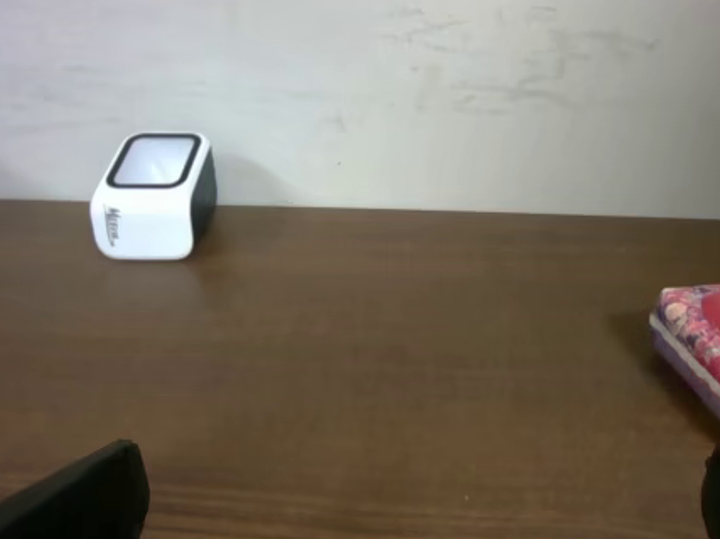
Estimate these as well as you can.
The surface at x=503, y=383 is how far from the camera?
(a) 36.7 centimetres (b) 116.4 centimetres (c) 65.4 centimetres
(a) 36.7 centimetres
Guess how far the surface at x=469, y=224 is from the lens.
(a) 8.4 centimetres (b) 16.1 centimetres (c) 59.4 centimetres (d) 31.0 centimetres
(c) 59.4 centimetres
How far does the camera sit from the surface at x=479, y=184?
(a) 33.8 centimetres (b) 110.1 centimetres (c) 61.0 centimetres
(c) 61.0 centimetres
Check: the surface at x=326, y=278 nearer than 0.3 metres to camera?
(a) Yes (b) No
(b) No
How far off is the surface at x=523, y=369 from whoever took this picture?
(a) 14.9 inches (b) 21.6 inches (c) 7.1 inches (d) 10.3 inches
(a) 14.9 inches
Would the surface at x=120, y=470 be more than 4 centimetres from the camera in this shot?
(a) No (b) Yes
(b) Yes
